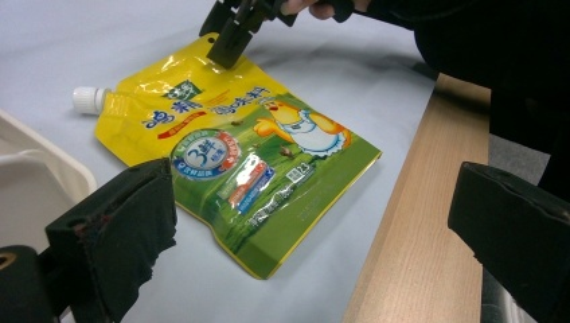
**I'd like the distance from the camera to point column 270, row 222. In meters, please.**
It's 0.160 m away.

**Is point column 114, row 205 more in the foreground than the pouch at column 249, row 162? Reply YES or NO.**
YES

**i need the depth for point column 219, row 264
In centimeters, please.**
Approximately 15.5 cm.

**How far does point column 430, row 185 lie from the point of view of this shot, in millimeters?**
Around 252 mm.

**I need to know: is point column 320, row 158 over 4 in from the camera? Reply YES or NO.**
YES

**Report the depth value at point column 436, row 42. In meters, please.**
0.314 m, roughly.

